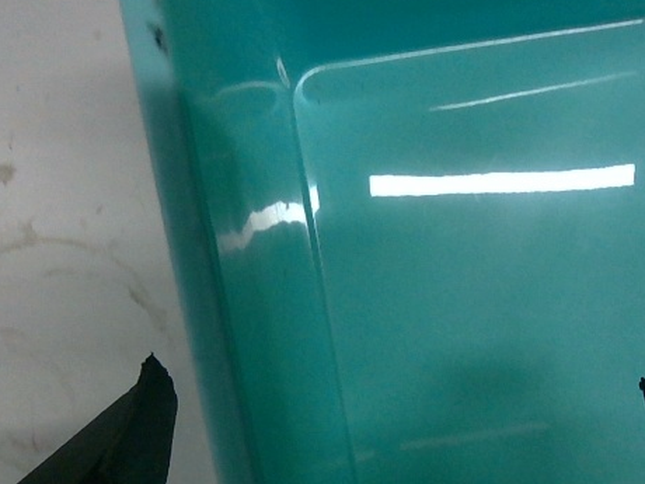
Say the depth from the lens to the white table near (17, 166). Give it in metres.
about 0.161 m
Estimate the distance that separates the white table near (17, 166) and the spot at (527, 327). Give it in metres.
about 0.147 m
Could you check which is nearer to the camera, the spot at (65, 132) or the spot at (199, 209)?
the spot at (199, 209)
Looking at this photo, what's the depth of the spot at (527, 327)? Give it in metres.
about 0.153 m
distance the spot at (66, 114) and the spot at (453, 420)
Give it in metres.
about 0.136 m
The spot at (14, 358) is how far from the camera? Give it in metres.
about 0.157 m
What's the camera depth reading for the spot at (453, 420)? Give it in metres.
about 0.153 m
